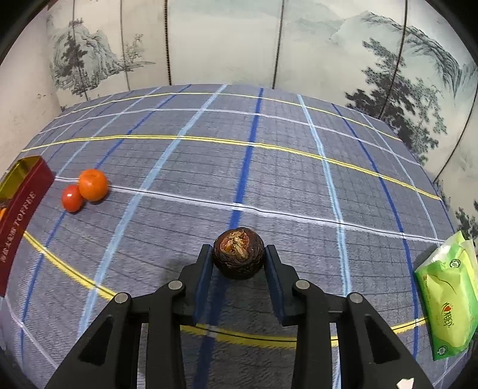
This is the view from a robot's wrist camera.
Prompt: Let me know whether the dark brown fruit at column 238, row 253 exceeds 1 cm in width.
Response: Yes

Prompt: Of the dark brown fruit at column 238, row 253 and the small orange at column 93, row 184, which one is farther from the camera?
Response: The small orange

